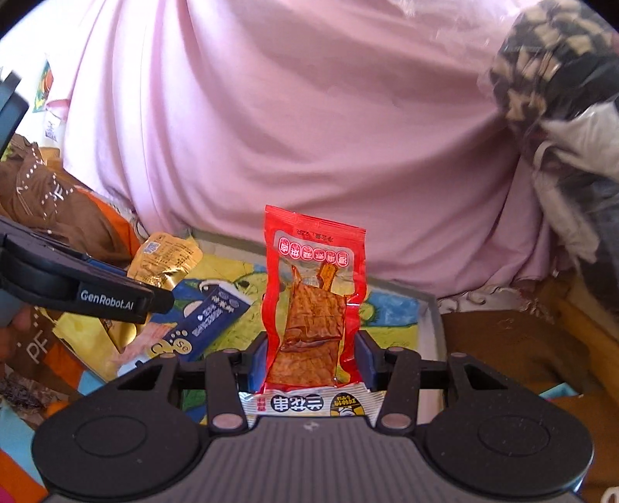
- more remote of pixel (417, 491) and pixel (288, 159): pixel (288, 159)
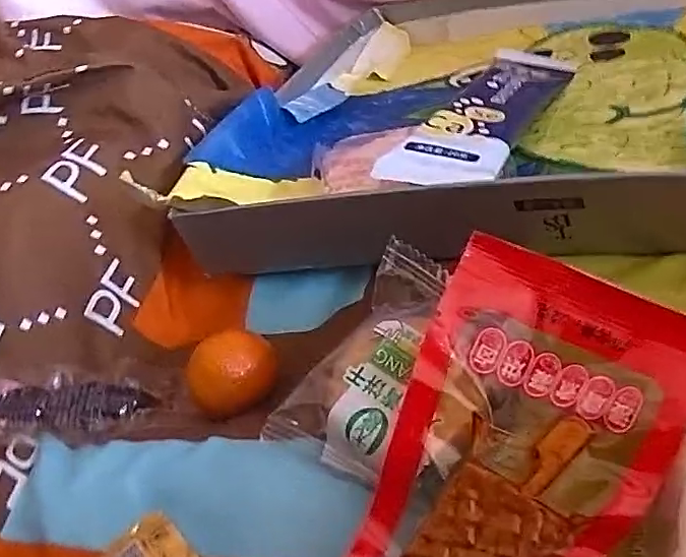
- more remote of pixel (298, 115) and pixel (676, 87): pixel (298, 115)
